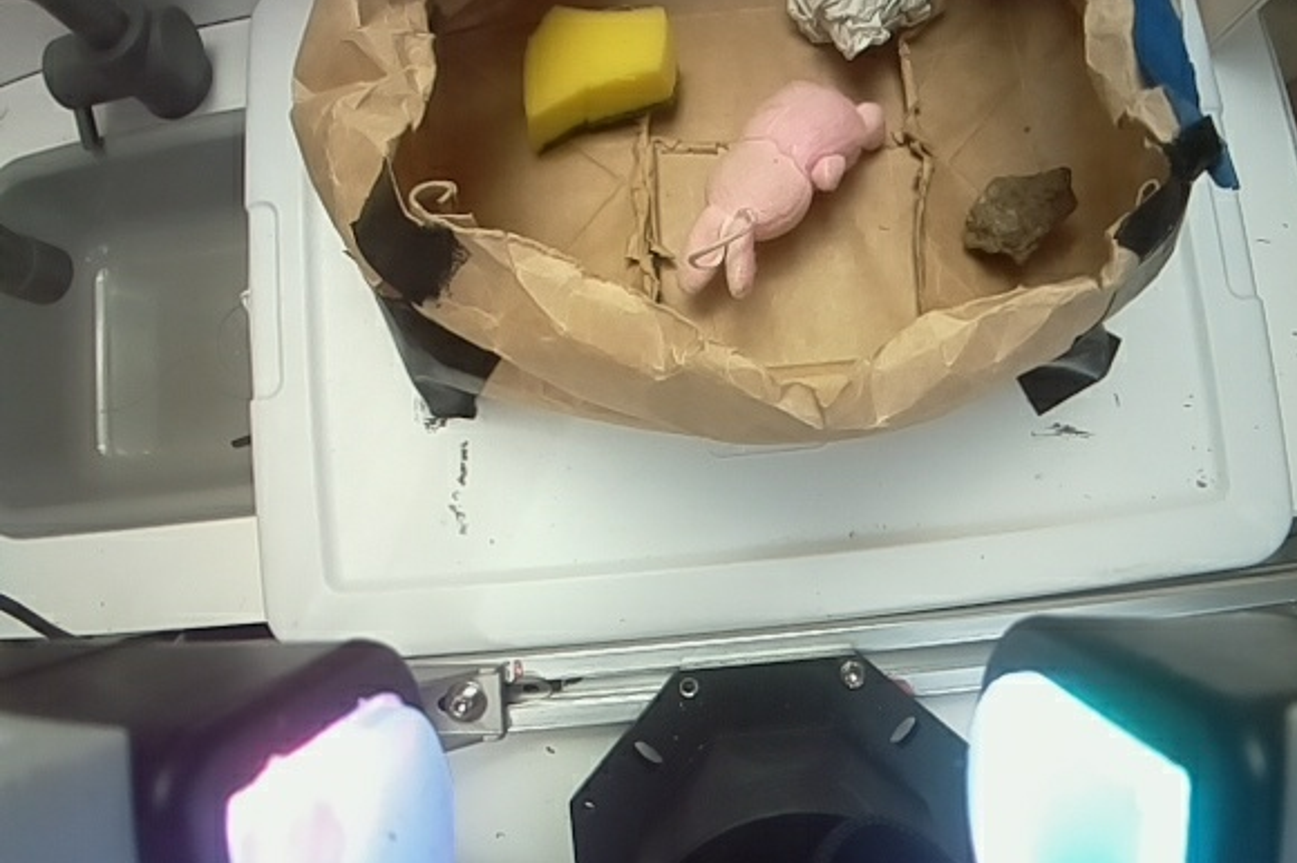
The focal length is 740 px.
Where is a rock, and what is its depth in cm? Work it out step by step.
Position in the image: (1020, 213)
Edge pixels: (979, 251), (1061, 165)
Size in pixels = √((1061 - 979)² + (251 - 165)²) = 119 px
True size ≈ 4.3 cm
Distance from the camera = focal length · true size / size in pixels = 740 · 4.3 / 119 = 26.7 cm
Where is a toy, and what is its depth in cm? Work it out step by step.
Position in the image: (783, 168)
Edge pixels: (680, 282), (846, 95)
Size in pixels = √((846 - 680)² + (282 - 95)²) = 250 px
True size ≈ 9.0 cm
Distance from the camera = focal length · true size / size in pixels = 740 · 9.0 / 250 = 26.6 cm
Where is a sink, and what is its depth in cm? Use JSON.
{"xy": [110, 327], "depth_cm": 33.0}
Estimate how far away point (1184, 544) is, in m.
0.279
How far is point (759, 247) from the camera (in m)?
0.293
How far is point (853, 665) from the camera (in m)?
0.268
